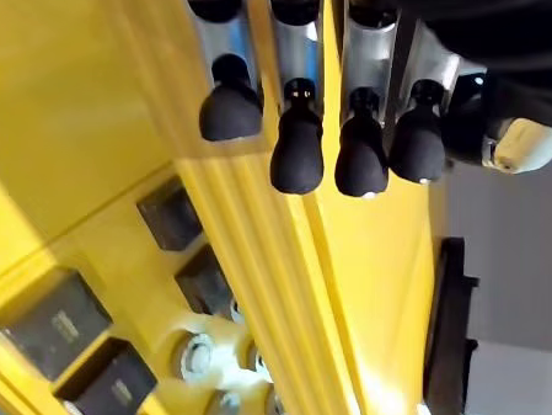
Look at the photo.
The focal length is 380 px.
* **depth reading for the spot at pixel [172, 74]:** 14.1 centimeters
* **the spot at pixel [278, 62] observed depth:** 10.5 centimeters
* **the spot at pixel [398, 95] z distance from camera:** 10.4 centimeters
* **the spot at pixel [398, 95] / the spot at pixel [172, 74] distance:** 8.1 centimeters
* **straight-line distance the spot at pixel [236, 31] to the spot at pixel [146, 365]:** 58.0 centimeters
* **the spot at pixel [289, 266] to the spot at pixel [348, 22] dist:** 10.8 centimeters
* **closer to camera (the spot at pixel [289, 266] vs the spot at pixel [146, 365]):** the spot at pixel [289, 266]
* **distance from camera to the spot at pixel [348, 22]:** 9.6 centimeters
